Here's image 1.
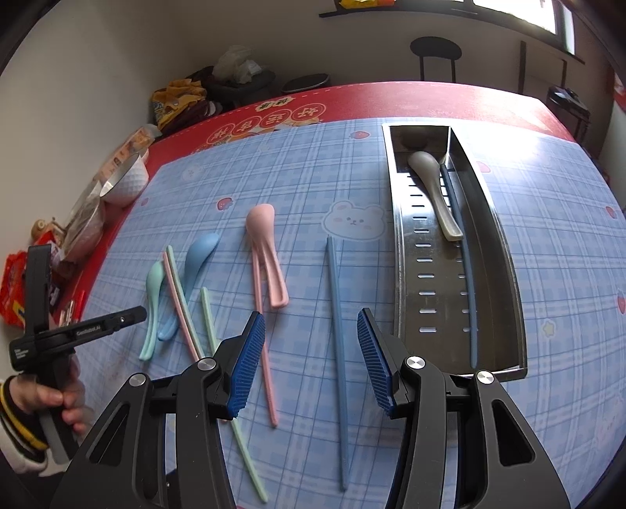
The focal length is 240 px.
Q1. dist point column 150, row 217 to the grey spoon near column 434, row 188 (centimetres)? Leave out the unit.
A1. 46.2

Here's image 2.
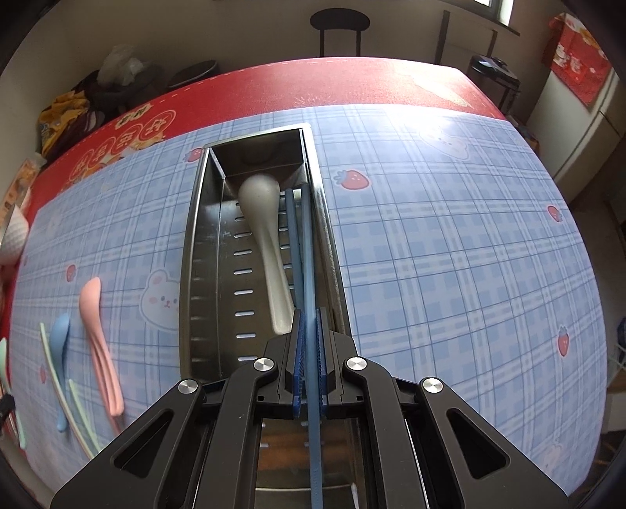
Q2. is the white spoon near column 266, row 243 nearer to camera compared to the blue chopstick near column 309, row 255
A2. No.

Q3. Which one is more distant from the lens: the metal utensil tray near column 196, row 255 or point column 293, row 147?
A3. point column 293, row 147

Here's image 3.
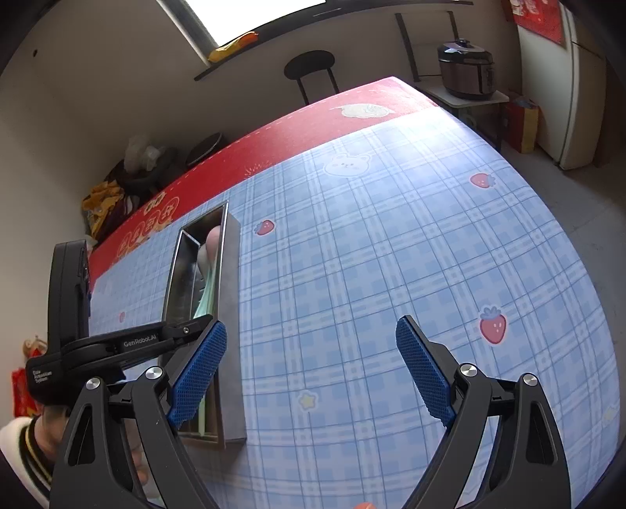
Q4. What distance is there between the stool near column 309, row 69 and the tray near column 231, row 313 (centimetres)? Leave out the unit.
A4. 110.3

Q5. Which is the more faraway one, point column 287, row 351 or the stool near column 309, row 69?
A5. stool near column 309, row 69

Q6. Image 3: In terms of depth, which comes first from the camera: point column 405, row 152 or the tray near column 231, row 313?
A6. tray near column 231, row 313

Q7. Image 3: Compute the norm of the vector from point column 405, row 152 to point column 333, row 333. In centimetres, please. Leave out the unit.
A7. 23.8

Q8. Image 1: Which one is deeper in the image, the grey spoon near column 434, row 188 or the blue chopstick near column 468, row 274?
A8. grey spoon

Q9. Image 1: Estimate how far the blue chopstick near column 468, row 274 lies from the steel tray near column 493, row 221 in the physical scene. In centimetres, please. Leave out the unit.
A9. 5.1

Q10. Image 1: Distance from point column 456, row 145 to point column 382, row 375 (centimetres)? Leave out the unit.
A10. 27.2

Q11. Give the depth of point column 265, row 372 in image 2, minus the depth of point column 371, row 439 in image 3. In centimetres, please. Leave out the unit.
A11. -6.6

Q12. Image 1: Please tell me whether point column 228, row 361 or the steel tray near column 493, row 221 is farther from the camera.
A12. steel tray near column 493, row 221

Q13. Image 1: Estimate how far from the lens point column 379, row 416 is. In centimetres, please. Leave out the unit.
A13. 14.5

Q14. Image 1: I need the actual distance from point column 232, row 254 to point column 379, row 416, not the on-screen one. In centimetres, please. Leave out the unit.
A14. 22.0

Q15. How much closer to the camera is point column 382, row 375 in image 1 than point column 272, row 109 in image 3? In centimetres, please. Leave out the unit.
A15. 97.9

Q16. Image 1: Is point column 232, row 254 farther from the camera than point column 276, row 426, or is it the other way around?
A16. point column 232, row 254

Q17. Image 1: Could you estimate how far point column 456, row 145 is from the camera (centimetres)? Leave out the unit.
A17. 22.2

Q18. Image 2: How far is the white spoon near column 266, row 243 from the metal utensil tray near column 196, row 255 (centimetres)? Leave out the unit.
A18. 5.1

